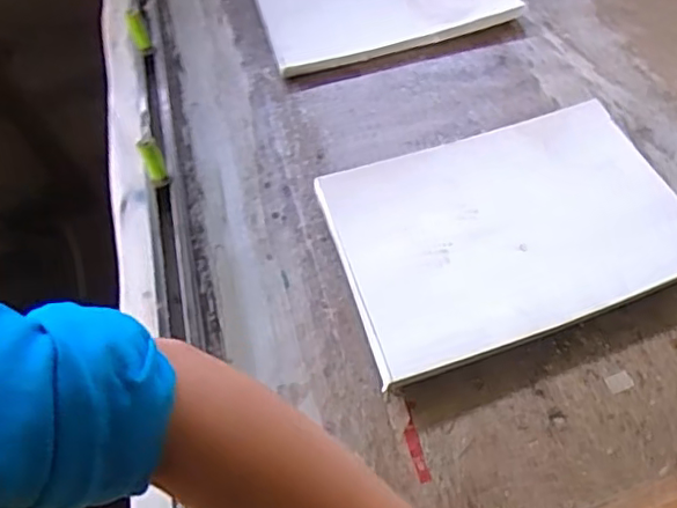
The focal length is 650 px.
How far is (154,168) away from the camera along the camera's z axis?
54.2cm

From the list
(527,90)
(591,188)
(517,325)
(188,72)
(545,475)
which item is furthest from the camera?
(188,72)

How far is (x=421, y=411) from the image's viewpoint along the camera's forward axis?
443 millimetres

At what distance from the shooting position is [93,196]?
6.897 ft

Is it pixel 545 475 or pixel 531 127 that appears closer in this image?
pixel 545 475

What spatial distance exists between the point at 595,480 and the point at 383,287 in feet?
0.62

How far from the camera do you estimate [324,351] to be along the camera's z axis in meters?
0.48

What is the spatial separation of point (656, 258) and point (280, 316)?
28.5 cm

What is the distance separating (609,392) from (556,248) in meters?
0.11

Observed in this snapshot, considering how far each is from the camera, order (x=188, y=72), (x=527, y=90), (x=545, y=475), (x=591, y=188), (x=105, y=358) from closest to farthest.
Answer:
(x=105, y=358), (x=545, y=475), (x=591, y=188), (x=527, y=90), (x=188, y=72)

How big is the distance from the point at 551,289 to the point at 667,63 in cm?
32.3

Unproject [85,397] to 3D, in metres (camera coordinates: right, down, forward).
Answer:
(-0.094, 0.053, 0.269)

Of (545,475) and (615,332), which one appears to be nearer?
(545,475)

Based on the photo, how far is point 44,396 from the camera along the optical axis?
0.26 m

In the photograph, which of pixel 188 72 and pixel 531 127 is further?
pixel 188 72

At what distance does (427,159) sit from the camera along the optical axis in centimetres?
55.1

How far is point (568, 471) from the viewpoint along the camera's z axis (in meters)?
0.41

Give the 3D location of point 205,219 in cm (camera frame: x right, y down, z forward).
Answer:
(-11.0, -3.2, 57.1)

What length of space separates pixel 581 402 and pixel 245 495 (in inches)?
9.22

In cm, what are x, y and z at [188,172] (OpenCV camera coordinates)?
(-13.3, -7.5, 60.3)

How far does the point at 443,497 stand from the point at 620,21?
0.55 meters

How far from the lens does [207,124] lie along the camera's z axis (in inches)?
25.31

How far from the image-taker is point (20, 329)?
0.907 ft
